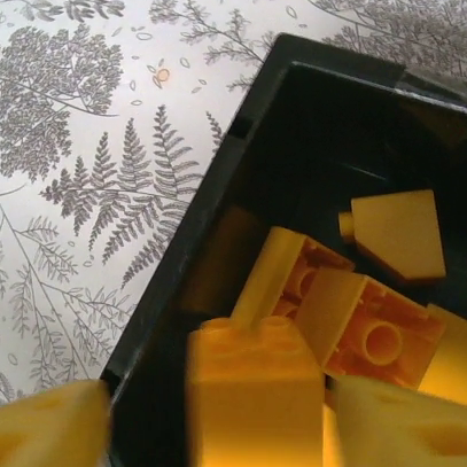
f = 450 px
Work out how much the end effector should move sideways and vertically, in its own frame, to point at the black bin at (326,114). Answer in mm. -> right: 38, up: 42
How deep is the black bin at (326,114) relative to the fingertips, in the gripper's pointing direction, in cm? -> 8.5
